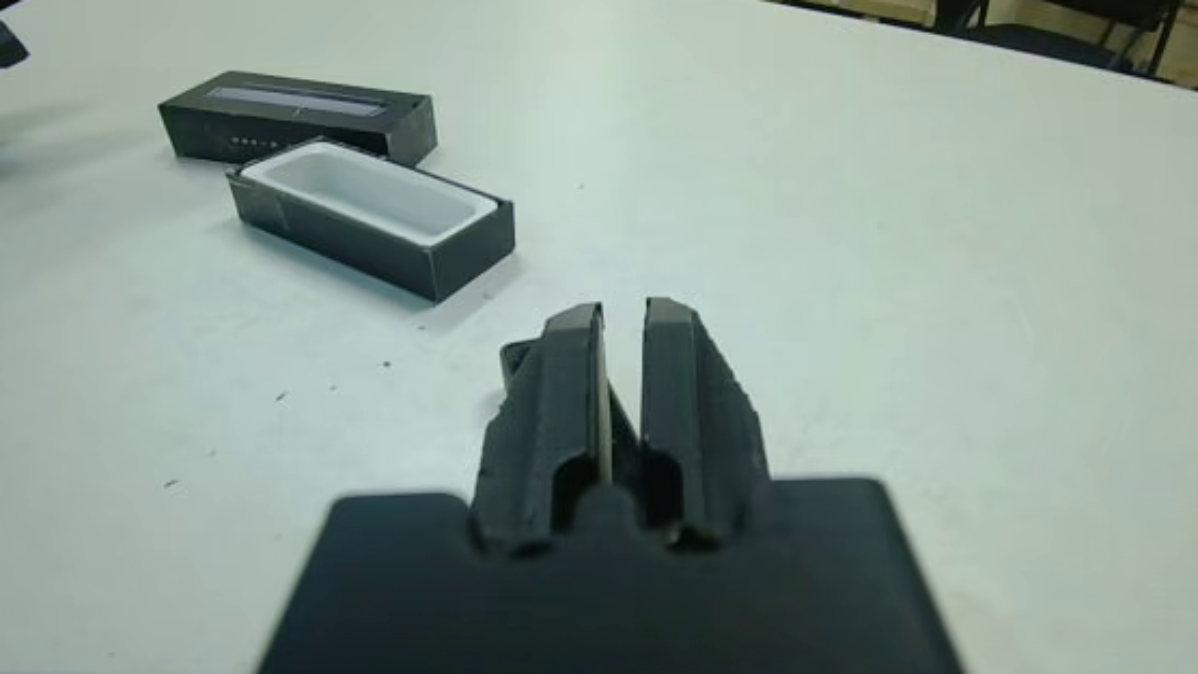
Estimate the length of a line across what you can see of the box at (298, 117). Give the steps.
Physical size: about 12.2 cm
Endpoints: (162, 116), (431, 119)
Apparent size = sqrt((431 - 162)^2 + (119 - 116)^2) = 269 px
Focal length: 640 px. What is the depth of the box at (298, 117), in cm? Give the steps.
Distance from the camera = focal length * physical size / apparent size = 640 * 12.2 / 269 = 29.0 cm
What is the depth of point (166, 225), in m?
0.260
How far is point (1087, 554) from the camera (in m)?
0.169
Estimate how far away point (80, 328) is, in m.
0.208
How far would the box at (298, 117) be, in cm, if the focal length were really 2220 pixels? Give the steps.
Distance from the camera = focal length * physical size / apparent size = 2220 * 12.2 / 269 = 100.7 cm
